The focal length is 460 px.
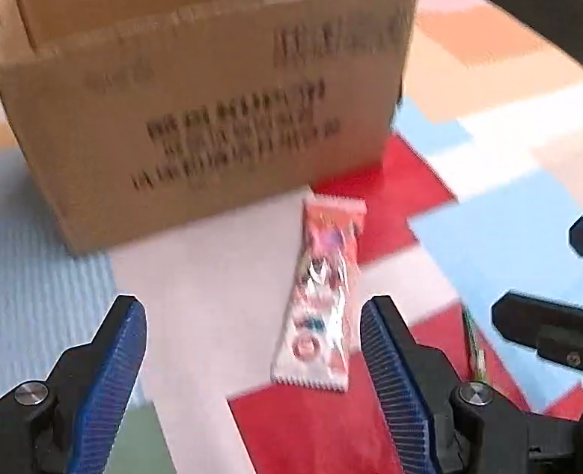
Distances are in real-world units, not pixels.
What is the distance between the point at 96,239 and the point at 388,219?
19.1 centimetres

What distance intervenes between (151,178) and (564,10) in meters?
0.644

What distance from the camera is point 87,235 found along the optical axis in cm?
26.1

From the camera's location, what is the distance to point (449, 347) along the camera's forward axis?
9.87 inches

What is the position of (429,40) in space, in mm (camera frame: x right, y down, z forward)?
(160, -217, 469)

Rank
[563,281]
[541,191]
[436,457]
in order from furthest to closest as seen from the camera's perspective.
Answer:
[541,191] > [563,281] > [436,457]

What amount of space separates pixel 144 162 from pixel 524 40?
494 millimetres

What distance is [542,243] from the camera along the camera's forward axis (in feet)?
0.976

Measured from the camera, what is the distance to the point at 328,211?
301mm

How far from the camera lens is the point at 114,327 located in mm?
103

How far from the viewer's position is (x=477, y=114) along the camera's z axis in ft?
1.268

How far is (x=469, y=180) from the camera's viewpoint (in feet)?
1.096

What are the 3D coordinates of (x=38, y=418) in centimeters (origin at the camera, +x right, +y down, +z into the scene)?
(-4.5, 3.4, 7.0)

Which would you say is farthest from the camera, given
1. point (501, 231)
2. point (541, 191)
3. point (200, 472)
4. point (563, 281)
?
point (541, 191)

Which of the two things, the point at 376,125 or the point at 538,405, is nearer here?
the point at 538,405

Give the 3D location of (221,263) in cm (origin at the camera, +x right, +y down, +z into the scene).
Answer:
(-4.3, 1.7, 28.3)

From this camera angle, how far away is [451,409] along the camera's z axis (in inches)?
3.15

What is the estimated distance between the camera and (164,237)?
11.50 inches

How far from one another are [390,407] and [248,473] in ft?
0.459

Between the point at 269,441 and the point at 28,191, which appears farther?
the point at 28,191

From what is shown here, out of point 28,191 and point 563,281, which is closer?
point 563,281

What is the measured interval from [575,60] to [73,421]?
2.320 ft

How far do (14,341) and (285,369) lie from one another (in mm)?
163
